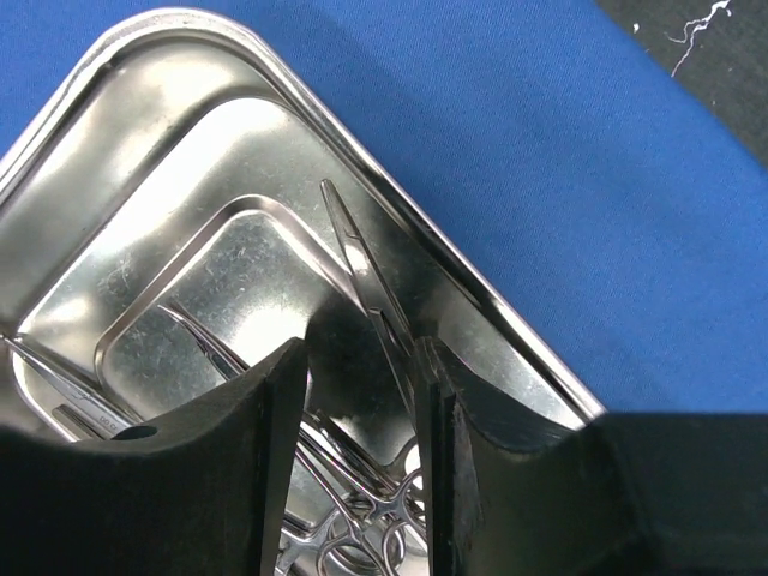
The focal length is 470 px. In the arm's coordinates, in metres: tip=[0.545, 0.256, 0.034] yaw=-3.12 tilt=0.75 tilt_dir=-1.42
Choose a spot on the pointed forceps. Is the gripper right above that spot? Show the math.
Pointed forceps: pixel (360, 270)
Where the gripper would land: (363, 338)
Offset right in the picture ≈ -0.001 m
Offset up in the picture ≈ 0.023 m
Picture right, in the arm's axes = (cos(yaw), sin(yaw)) = (cos(-3.12), sin(-3.12)) = (-1.000, -0.022)
Picture up, in the arm's axes = (-sin(yaw), cos(yaw)) = (0.022, -1.000)
Move = offset right · picture right + offset up · picture up = -0.001 · (-1.000, -0.022) + 0.023 · (0.022, -1.000) = (0.002, -0.023) m
Goal = tip + move = (0.545, 0.256) + (0.002, -0.023) = (0.547, 0.233) m
Distance to move = √(0.002² + (-0.023)²) = 0.023 m
Lined up (within 0.02 m)? 0.023 ≥ 0.02, so no
